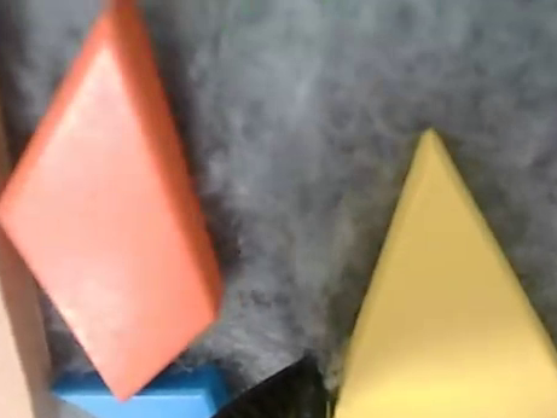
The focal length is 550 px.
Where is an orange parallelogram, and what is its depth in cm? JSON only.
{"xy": [106, 254], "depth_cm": 8.3}
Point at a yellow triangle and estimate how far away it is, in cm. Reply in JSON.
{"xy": [445, 327], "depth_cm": 9.6}
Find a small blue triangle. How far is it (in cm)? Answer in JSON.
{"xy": [150, 405], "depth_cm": 11.6}
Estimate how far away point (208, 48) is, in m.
0.070
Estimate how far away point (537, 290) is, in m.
0.097
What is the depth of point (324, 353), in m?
0.111
